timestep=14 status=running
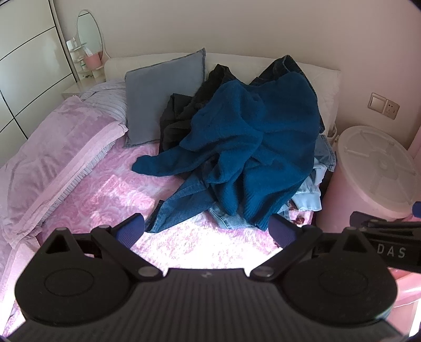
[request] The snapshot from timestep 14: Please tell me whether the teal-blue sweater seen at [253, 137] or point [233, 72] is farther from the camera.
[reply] Point [233, 72].
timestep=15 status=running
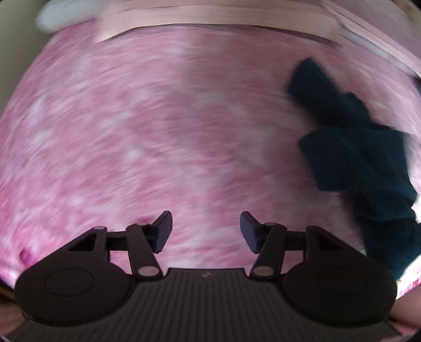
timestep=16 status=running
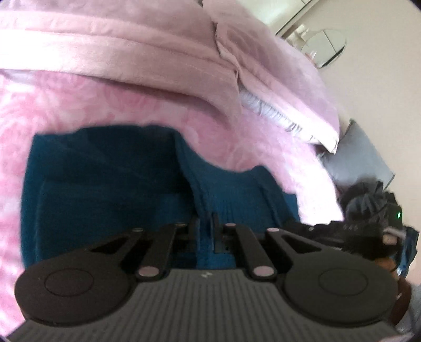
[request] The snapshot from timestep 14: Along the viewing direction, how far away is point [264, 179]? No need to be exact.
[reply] About 54cm.
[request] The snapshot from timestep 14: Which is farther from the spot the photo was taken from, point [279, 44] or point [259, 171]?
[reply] Point [279, 44].
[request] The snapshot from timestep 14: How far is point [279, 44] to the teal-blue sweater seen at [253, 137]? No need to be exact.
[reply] About 60cm.
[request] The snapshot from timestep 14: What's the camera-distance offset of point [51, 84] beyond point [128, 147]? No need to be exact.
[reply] About 54cm.
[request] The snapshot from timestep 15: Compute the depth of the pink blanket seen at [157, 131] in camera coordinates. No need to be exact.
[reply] About 33cm.
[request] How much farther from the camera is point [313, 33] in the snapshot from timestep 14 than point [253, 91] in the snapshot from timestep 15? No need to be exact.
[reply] 24cm.
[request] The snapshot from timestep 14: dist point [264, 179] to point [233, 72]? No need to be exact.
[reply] About 49cm.
